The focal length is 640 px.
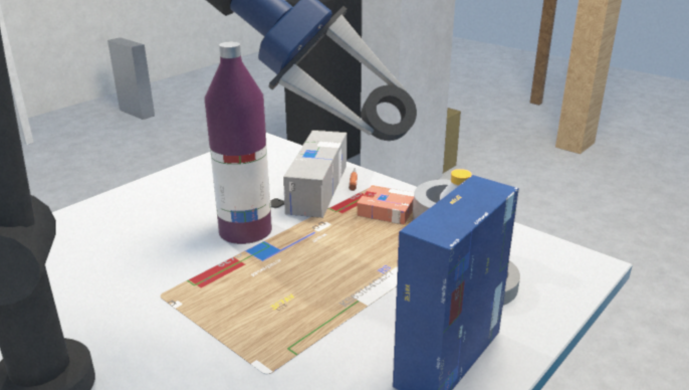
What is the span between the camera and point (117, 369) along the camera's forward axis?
77.7cm

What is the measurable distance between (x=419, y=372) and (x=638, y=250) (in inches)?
90.48

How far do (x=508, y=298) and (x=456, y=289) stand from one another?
25.1 cm

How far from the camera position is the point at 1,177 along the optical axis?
23.55 inches

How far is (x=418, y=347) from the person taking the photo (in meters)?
0.69

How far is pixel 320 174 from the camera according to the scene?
108.1 centimetres

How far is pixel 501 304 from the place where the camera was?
804 mm

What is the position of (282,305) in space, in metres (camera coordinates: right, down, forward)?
(-0.085, 0.152, 0.884)

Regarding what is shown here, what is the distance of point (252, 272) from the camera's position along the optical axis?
3.128 ft

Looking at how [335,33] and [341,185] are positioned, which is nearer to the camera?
[335,33]

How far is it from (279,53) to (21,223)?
0.997ft

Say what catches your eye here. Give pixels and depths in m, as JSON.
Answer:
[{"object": "bottle", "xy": [238, 150], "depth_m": 0.951}, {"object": "box", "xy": [386, 204], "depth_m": 1.084}]

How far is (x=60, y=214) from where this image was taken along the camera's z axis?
3.658 ft

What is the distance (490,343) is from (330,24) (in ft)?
1.45

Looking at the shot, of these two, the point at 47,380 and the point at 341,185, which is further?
the point at 341,185

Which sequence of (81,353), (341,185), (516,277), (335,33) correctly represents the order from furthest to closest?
(341,185) > (516,277) > (81,353) > (335,33)

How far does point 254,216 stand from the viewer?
3.315 ft

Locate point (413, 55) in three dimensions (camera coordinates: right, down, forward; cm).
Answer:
(30.2, -61.0, 278.3)
